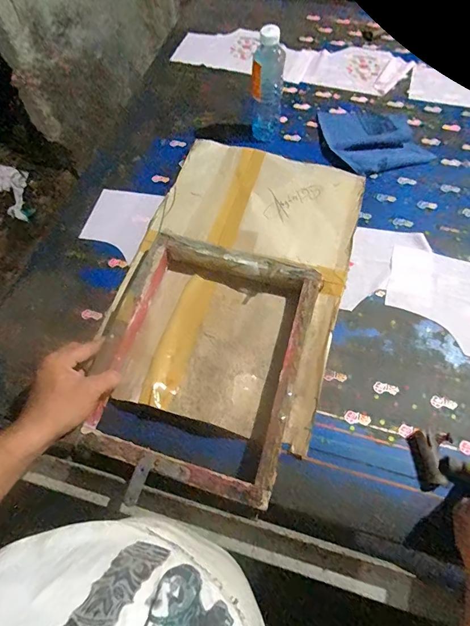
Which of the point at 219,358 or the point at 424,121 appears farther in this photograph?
the point at 424,121

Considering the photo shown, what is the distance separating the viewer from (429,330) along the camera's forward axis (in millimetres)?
547

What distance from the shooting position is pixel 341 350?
537 millimetres

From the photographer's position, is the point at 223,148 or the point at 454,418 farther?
the point at 223,148

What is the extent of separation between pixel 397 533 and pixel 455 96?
0.863m

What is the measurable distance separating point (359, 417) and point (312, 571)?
0.191 meters

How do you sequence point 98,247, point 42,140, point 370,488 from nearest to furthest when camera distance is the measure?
point 370,488
point 98,247
point 42,140

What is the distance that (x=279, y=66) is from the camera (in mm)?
652

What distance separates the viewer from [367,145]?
741 mm

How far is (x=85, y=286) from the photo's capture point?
0.626 m

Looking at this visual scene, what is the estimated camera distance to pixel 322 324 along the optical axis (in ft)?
1.812

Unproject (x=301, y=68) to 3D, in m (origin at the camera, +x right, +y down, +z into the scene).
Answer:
(0.156, -0.575, 0.863)

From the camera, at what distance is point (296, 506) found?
17.75 inches

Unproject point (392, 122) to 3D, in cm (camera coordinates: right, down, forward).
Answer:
(33.0, -39.9, 76.9)

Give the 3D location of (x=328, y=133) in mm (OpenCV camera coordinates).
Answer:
(194, -371, 758)

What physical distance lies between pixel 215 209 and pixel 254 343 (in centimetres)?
27.5

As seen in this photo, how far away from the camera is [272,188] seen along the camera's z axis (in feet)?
2.216

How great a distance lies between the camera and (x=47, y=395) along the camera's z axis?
1.382 feet

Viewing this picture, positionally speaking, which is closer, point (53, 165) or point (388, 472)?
point (388, 472)

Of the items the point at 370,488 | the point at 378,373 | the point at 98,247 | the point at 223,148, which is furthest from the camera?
the point at 223,148

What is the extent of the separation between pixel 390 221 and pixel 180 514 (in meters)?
0.563

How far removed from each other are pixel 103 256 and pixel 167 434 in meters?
0.330

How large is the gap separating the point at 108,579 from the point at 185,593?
0.065 m
